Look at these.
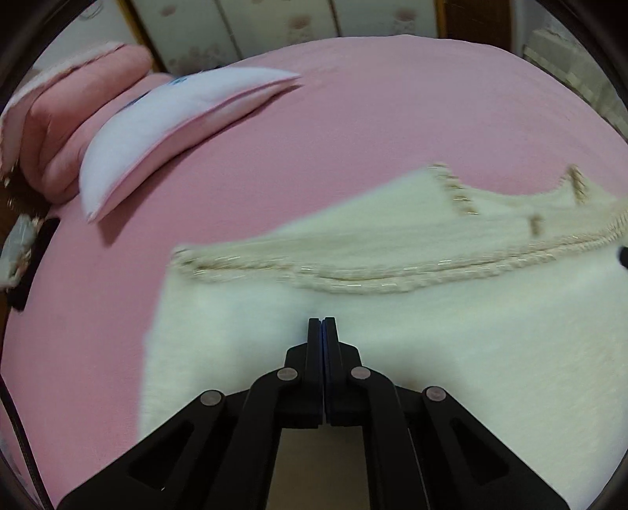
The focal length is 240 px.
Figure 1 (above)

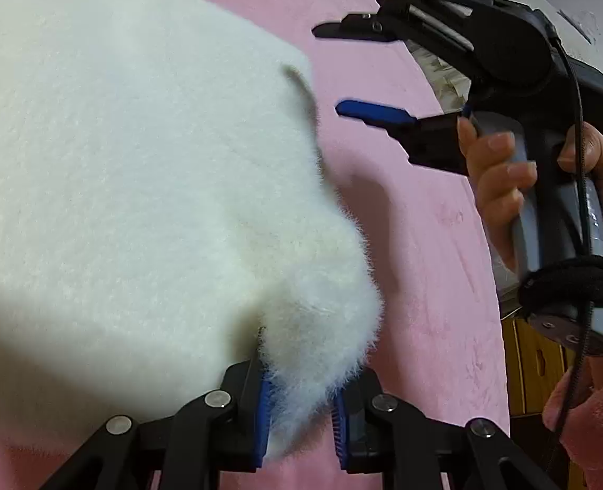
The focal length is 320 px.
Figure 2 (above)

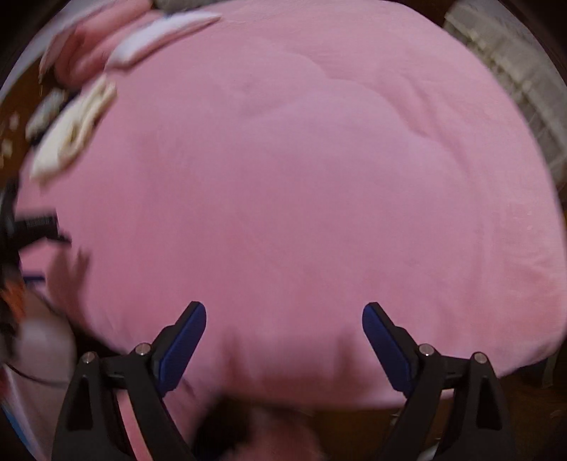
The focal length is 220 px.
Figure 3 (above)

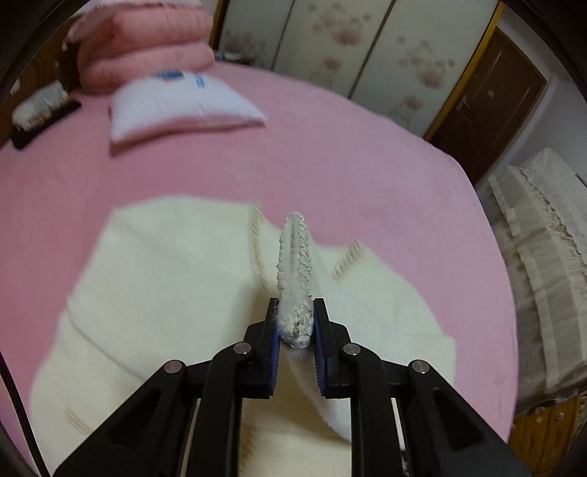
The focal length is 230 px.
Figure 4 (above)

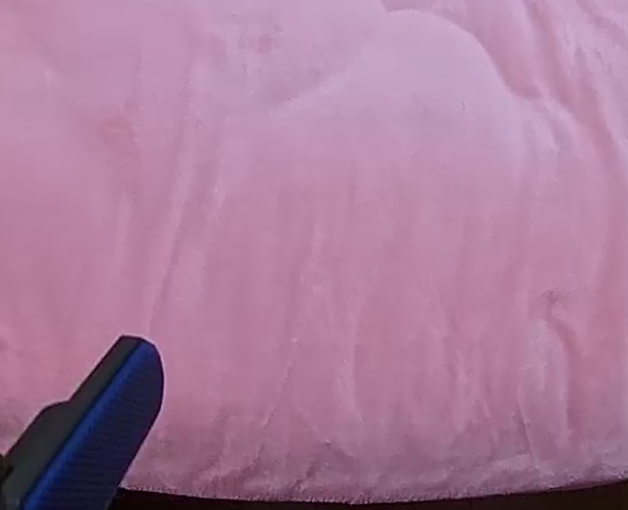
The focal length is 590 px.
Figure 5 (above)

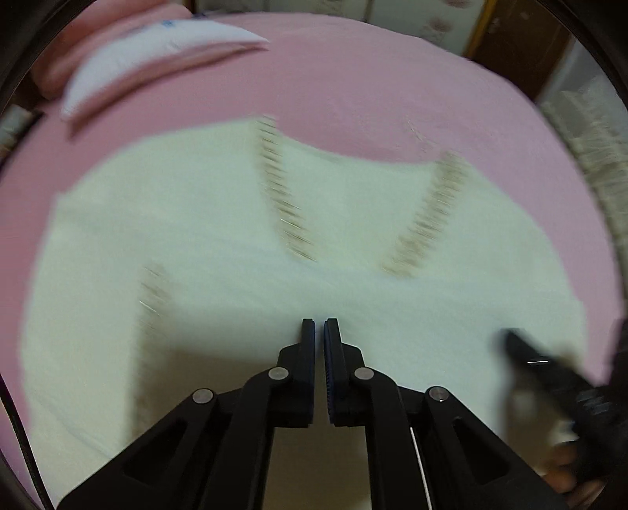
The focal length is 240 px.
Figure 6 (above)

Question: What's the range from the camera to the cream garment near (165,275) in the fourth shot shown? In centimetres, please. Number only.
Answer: 24.7

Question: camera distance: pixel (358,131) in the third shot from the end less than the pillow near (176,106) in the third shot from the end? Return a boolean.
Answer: False

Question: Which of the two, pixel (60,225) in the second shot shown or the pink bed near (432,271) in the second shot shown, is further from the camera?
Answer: pink bed near (432,271) in the second shot shown

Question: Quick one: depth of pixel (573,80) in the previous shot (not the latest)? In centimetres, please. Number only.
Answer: 47.4

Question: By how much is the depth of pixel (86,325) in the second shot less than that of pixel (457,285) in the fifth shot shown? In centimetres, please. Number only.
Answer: 34.2

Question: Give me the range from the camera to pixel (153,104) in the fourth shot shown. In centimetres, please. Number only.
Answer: 35.4

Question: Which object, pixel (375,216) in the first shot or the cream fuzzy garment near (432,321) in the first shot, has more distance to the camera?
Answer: pixel (375,216) in the first shot

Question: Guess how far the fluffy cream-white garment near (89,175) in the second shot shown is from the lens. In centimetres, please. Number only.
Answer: 9.8

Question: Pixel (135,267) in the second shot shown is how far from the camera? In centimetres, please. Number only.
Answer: 10.3

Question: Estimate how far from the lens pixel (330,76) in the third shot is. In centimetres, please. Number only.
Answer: 25.5

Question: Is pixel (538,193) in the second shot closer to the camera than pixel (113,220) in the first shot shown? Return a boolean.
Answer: True

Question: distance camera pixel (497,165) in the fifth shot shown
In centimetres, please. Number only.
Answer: 45.7

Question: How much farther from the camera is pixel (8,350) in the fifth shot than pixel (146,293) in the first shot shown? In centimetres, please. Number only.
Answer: 29.2

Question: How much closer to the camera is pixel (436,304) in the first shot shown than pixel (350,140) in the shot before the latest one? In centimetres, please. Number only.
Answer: 37.3

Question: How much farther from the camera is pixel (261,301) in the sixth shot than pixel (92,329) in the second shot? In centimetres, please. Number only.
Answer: 2.9

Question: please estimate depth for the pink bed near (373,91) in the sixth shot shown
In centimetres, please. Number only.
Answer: 23.3

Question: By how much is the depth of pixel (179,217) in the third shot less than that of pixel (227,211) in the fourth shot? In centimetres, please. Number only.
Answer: 11.9

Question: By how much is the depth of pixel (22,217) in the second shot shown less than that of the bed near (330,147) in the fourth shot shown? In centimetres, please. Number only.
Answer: 49.0

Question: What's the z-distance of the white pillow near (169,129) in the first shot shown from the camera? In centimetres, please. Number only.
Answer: 24.0

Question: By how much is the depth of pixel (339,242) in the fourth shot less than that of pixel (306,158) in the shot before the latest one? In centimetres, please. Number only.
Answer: 12.2

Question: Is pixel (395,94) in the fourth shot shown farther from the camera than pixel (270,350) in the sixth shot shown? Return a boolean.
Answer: True

